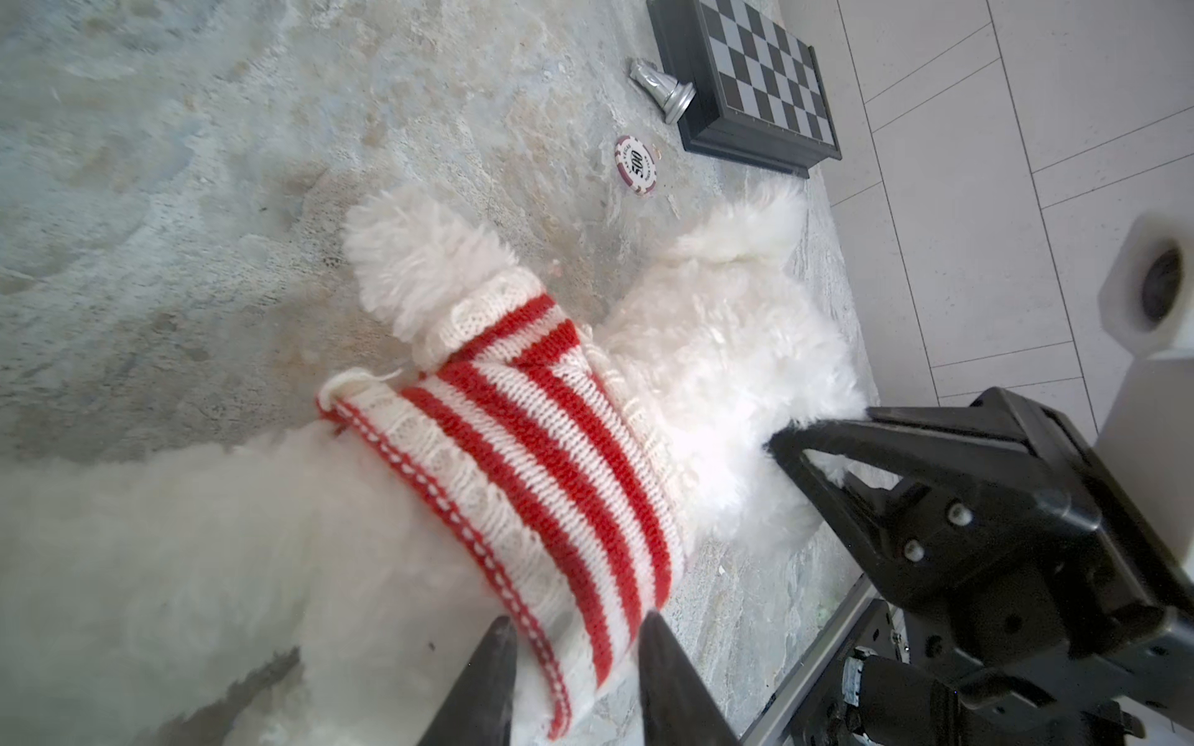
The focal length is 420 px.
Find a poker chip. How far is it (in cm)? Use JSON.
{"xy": [632, 156], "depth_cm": 30.9}
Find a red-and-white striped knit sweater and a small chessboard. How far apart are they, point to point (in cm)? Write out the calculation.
Red-and-white striped knit sweater: at (520, 452), depth ~ 10.6 cm
Small chessboard: at (756, 117), depth ~ 36.6 cm
Difference in the image plane ~ 29.7 cm
Depth difference = 36.6 - 10.6 = 26.0 cm
Distance = sqrt(difference in the image plane**2 + depth difference**2) = sqrt(29.7**2 + 26.0**2) = 39.5 cm
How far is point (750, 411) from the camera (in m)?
0.147
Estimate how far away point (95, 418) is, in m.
0.132
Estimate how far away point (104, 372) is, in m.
0.135
